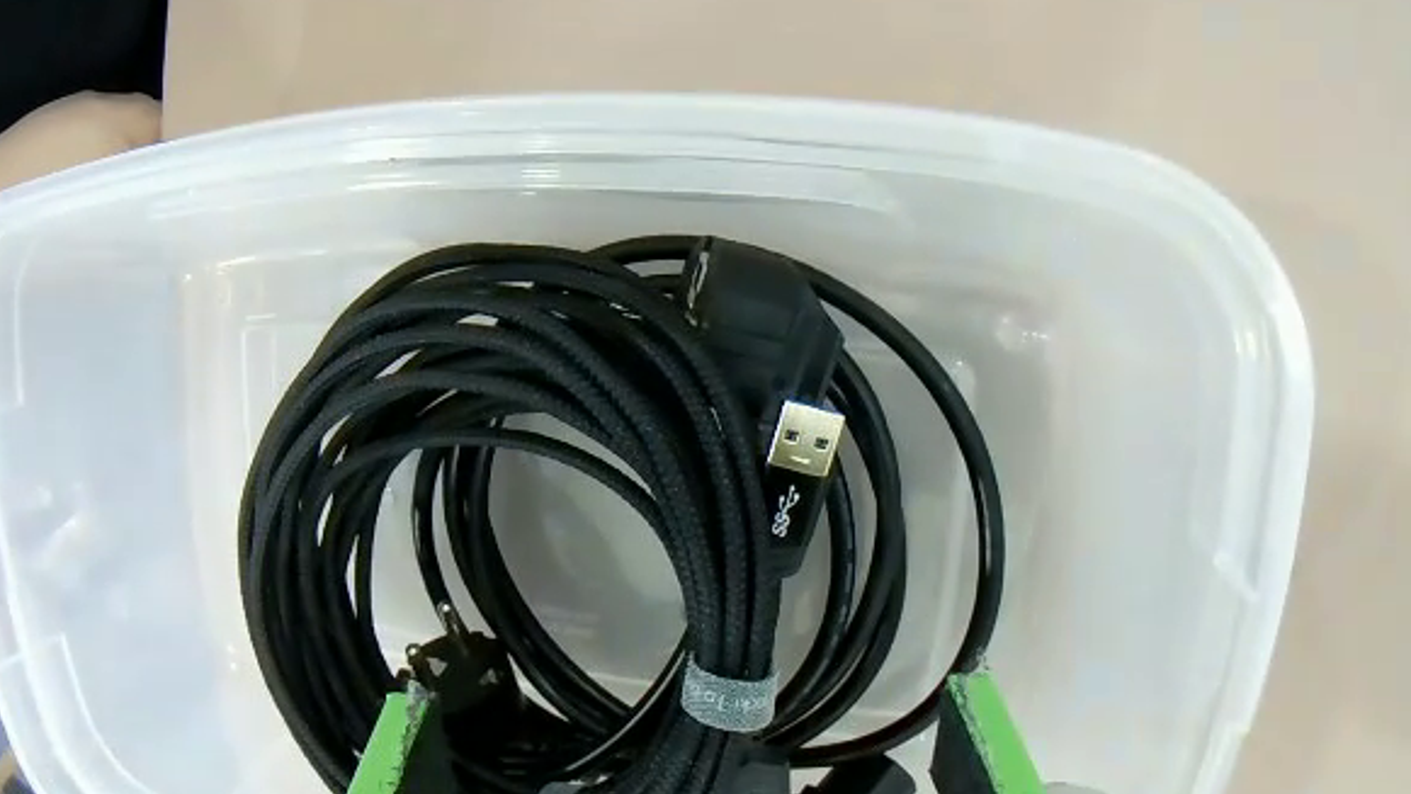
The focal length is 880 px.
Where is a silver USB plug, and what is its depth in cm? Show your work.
Pixel: (807, 450)
Opposite edges: (798, 471), (814, 407)
Size in the image = √((814 - 798)² + (471 - 407)²) = 66 px
Physical size ≈ 1.4 cm
Distance from the camera = focal length × physical size / size in the image = 880 × 1.4 / 66 = 18.7 cm
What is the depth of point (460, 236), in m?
0.257
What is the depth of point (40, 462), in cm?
22.6
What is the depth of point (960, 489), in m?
0.236
